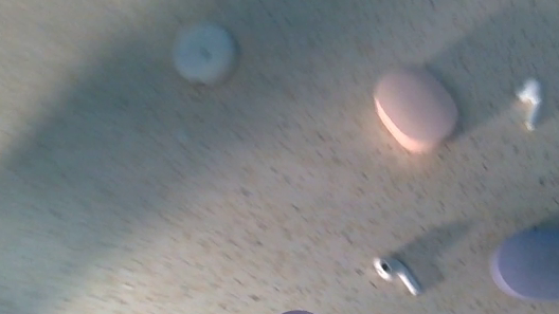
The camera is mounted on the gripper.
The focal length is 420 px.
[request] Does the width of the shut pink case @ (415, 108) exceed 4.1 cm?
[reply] Yes
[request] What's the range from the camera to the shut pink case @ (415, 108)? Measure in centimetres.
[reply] 26.2 cm
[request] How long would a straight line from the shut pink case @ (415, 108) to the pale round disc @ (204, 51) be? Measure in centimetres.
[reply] 16.3 cm
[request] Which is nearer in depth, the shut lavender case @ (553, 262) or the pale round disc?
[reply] The shut lavender case
